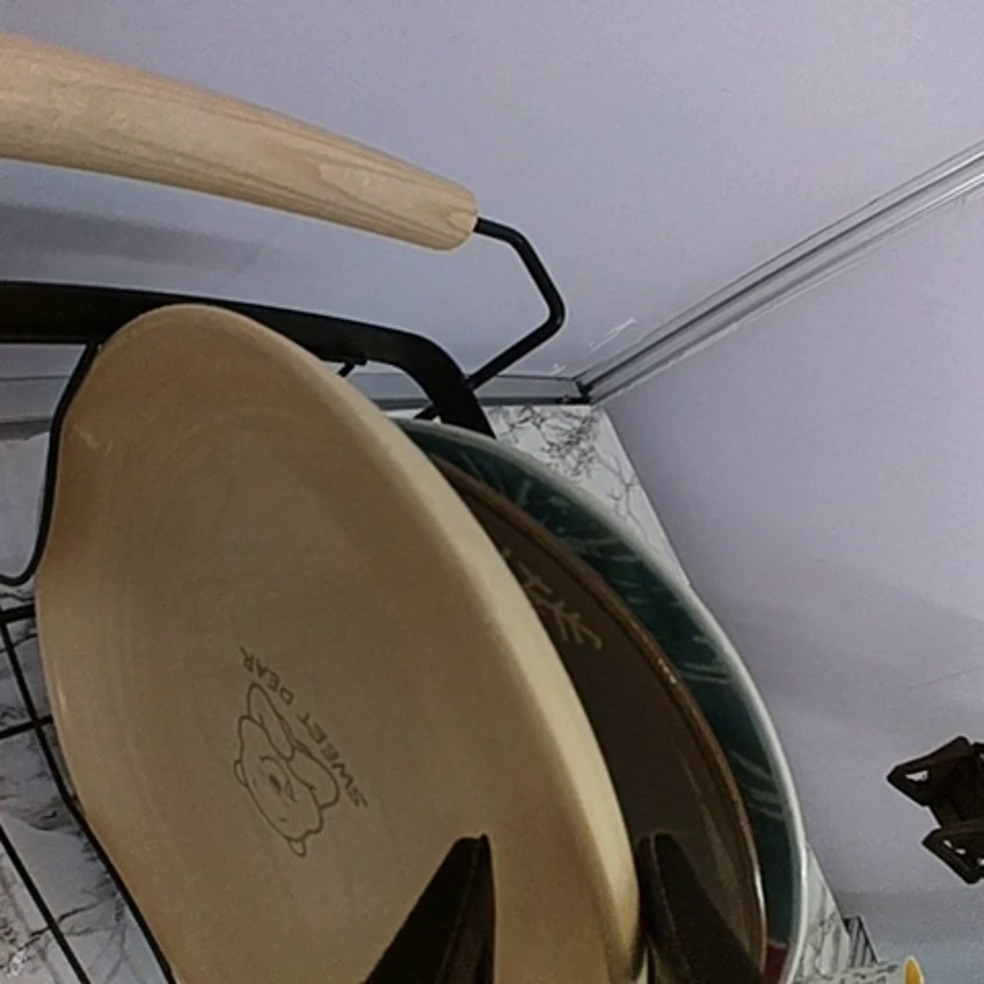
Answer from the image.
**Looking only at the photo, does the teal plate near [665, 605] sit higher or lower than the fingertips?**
The teal plate near [665, 605] is higher in the photo.

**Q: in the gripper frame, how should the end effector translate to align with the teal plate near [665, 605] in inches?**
Just 0.7 inches right and 0.7 inches up.

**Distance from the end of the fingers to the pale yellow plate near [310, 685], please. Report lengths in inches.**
Roughly 2.5 inches.

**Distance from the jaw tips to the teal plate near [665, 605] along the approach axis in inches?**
About 1.7 inches along the axis.

